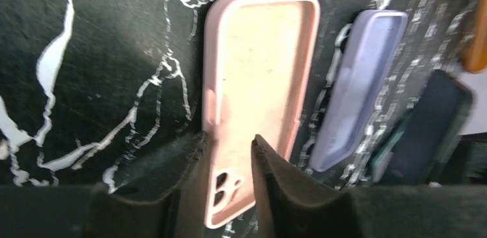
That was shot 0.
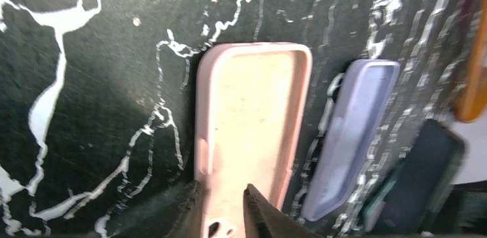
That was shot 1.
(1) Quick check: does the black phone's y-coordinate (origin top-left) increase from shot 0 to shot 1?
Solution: yes
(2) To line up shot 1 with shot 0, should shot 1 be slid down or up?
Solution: up
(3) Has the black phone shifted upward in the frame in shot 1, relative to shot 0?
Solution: no
